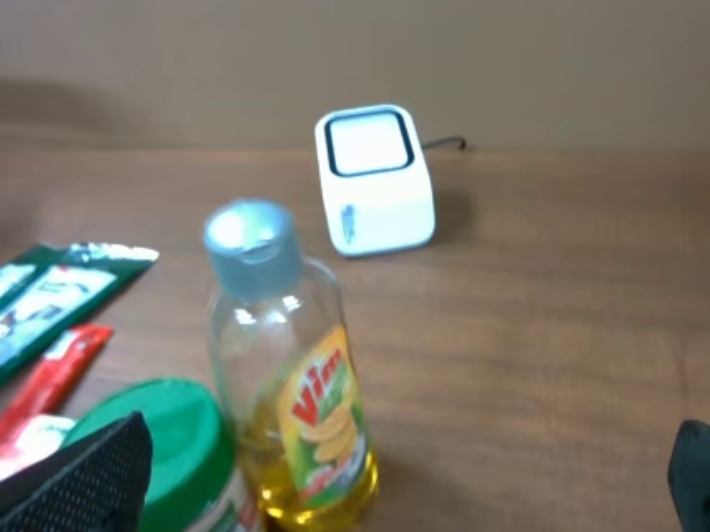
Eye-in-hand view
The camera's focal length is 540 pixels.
From the camera's view, which side of the bottle at (285, 371) should I push, right or left, to slide it toward the green lid? Format: JSON Answer: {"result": "right"}
Looking at a see-through print of this image from behind, is the bottle at (285, 371) to the right or left of the green lid? Format: JSON Answer: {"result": "left"}
